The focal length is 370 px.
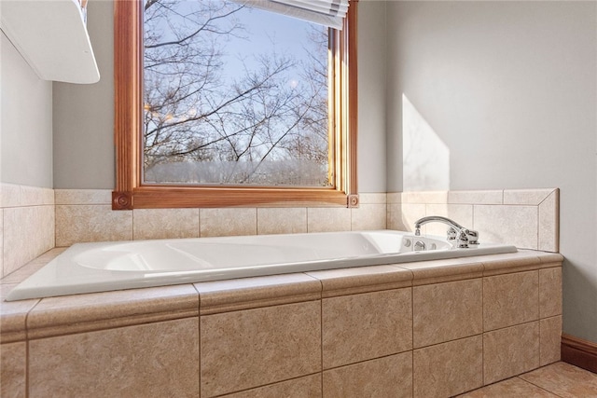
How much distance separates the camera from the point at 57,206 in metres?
1.86

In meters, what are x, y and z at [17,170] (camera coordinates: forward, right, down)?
(1.36, -1.04, -0.11)

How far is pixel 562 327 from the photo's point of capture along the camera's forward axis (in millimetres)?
1655

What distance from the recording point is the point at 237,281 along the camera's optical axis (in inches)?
42.0

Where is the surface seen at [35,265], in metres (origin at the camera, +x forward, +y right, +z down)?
(1.36, -0.97, 0.25)

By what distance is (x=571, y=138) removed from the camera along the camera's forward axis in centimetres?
160

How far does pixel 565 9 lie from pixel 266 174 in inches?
67.8

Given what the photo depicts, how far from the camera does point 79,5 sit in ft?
3.73

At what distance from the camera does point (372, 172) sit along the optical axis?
2.65 m

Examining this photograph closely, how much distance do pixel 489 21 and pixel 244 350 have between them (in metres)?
2.01

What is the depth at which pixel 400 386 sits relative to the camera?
48.9 inches

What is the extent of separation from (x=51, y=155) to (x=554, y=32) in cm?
245

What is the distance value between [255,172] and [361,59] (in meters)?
1.13

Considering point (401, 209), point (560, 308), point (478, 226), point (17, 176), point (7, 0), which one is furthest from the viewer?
point (401, 209)

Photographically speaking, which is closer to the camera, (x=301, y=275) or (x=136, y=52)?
(x=301, y=275)

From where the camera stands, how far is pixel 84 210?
1.91 m

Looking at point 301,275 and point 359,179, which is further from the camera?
point 359,179

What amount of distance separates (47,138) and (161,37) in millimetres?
842

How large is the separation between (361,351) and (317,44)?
2106 mm

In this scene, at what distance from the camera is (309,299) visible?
1.09 metres

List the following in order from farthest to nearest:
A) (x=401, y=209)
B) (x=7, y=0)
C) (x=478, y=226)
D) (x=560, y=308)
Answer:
(x=401, y=209), (x=478, y=226), (x=560, y=308), (x=7, y=0)

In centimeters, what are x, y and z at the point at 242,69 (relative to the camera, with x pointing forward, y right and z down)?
(231, -35, -81)

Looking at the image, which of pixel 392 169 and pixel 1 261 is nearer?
pixel 1 261
